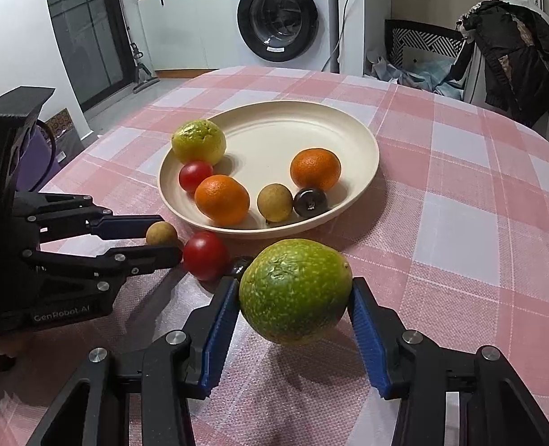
<question>What distance separates pixel (x=203, y=350) from the camera (centimeters)?</question>
<answer>about 7.3cm</answer>
<question>I wonder if pixel (x=104, y=203) is further away from the camera than pixel (x=471, y=42). Yes or no?</question>
<answer>no</answer>
<question>Of pixel (x=467, y=348) and pixel (x=364, y=61), which sits deeper in the scene?</question>
<answer>pixel (x=364, y=61)</answer>
<question>distance from pixel (x=467, y=348) to pixel (x=364, y=61) (centimeters)?</question>
<answer>about 143.0cm</answer>
<question>Give the 3D distance separating pixel (x=317, y=277) and pixel (x=203, y=350). (in centimeters)</question>
<answer>about 4.9cm</answer>
